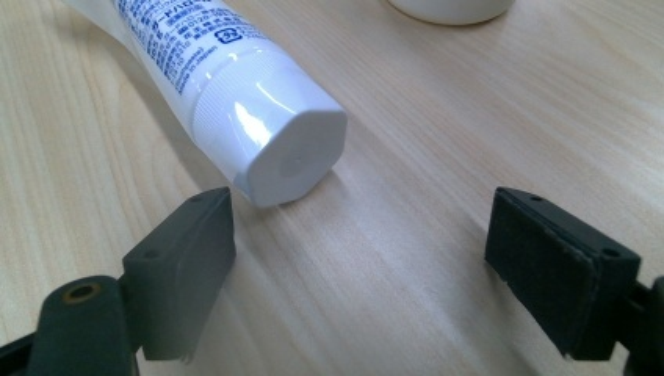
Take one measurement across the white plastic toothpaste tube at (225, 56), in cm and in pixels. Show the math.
Physical size ≈ 3.2 cm
Edges: (173, 109), (254, 27)
Size in pixels = √((254 − 173)² + (109 − 27)²) = 115 px
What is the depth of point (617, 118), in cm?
13.0
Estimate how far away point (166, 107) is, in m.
0.134
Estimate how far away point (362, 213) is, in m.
0.112
